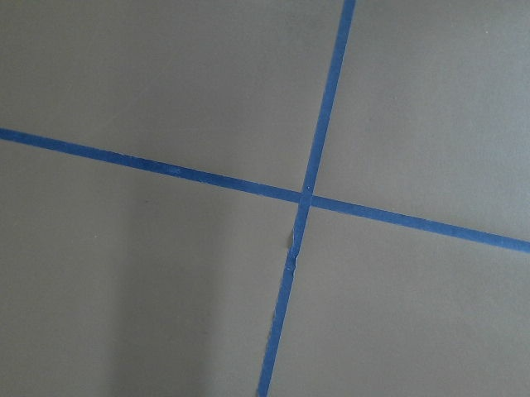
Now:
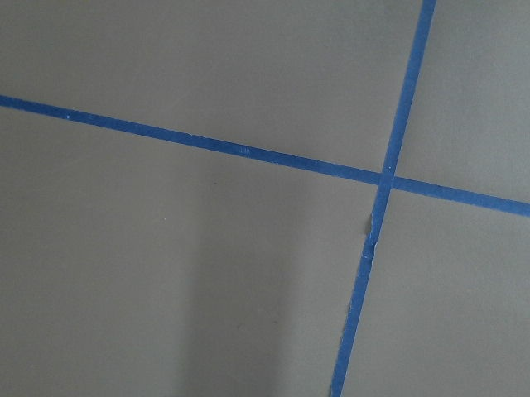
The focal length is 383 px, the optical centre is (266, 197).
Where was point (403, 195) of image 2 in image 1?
[320, 212]
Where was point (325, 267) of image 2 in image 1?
[251, 279]
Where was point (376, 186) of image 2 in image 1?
[297, 204]
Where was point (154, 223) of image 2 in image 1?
[84, 241]
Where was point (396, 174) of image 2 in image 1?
[314, 194]
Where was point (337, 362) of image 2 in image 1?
[263, 367]
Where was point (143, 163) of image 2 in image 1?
[73, 181]
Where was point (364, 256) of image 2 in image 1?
[287, 268]
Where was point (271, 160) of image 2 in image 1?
[200, 180]
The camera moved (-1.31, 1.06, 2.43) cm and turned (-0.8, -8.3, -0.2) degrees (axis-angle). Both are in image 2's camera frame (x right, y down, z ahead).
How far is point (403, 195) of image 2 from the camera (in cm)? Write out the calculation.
Match in image 1: (320, 212)
Lens distortion: small
Without the rotation = (320, 212) rotated by (0.8, 8.3, 0.2) degrees = (378, 207)
Shift in x = 378 − 403 = -25 px
Pixels from centre = 378 − 266 = 112 px
Depth = (focal length × move right − pixels from centre × move ahead) / shift = (383 × (-1.31) − 112 × 2.43) / (-25) = (-501.73 − 272.16) / (-25) = -773.89 / (-25) = 31.0 cm
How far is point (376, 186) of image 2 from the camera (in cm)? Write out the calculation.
Match in image 1: (297, 204)
Lens distortion: small
Without the rotation = (297, 204) rotated by (0.8, 8.3, 0.2) degrees = (354, 199)
Shift in x = 354 − 376 = -22 px
Pixels from centre = 354 − 266 = 88 px
Depth = (focal length × move right − pixels from centre × move ahead) / shift = (383 × (-1.31) − 88 × 2.43) / (-22) = (-501.73 − 213.84) / (-22) = -715.57 / (-22) = 32.5 cm
